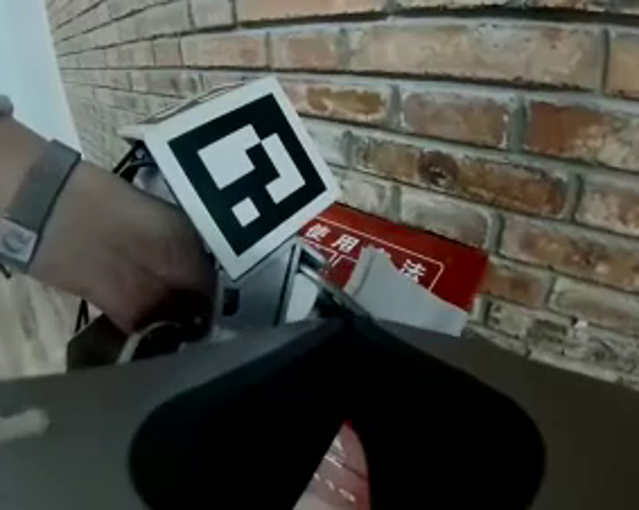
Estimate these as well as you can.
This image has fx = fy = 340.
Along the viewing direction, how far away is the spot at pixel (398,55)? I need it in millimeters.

Estimated at 278 mm.

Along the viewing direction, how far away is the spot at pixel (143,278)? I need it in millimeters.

Estimated at 143 mm.

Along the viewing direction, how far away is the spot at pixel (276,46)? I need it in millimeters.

Estimated at 366 mm.

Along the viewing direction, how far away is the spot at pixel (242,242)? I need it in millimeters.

Estimated at 133 mm.

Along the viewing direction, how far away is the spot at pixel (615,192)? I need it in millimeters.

Estimated at 222 mm.

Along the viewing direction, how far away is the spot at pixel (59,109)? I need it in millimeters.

Estimated at 1341 mm.

